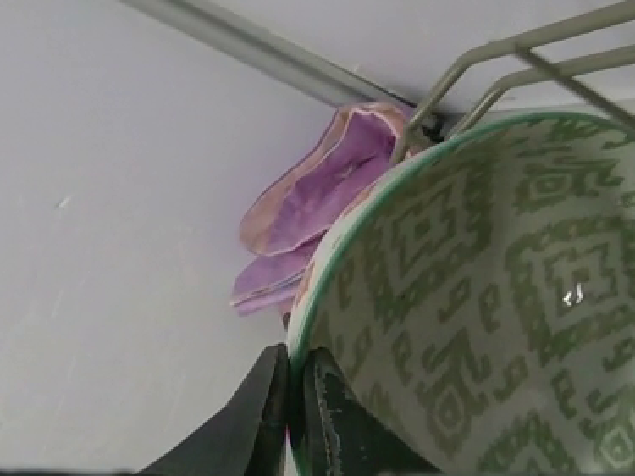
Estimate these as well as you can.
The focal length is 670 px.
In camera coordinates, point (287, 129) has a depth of 627 mm.
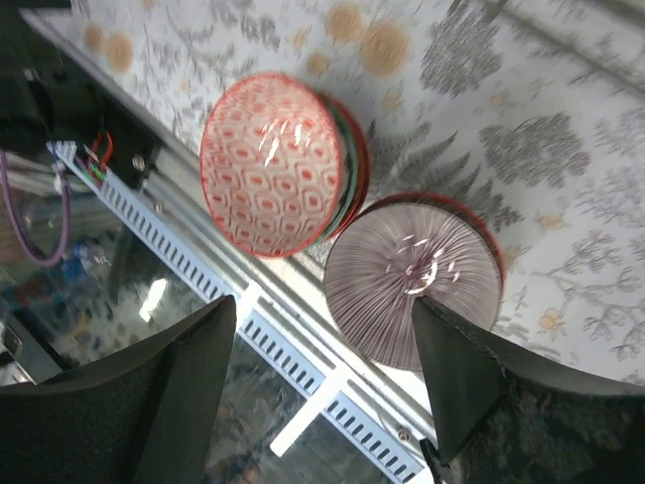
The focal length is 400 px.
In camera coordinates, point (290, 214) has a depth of 304 mm.
